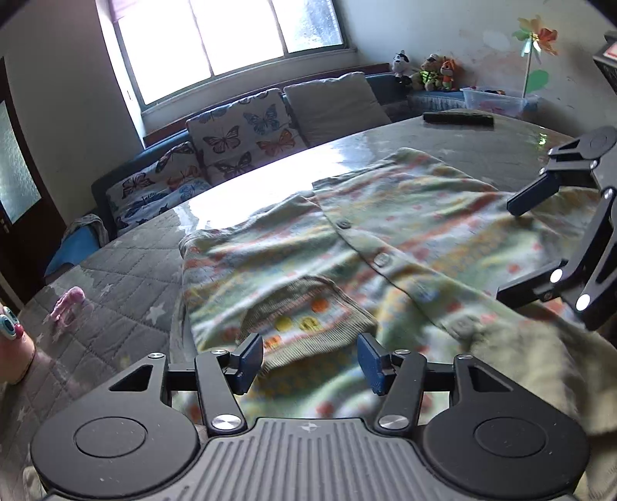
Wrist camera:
1. Compare the depth of the surface at (69, 292) and the surface at (220, 338). Which is farther?
the surface at (69, 292)
2. Work out how far the surface at (317, 61) is from the camera's viewpoint. Use meters.
2.19 metres
3. What's the camera depth reading for the surface at (440, 81)? Use meters.
1.56 metres
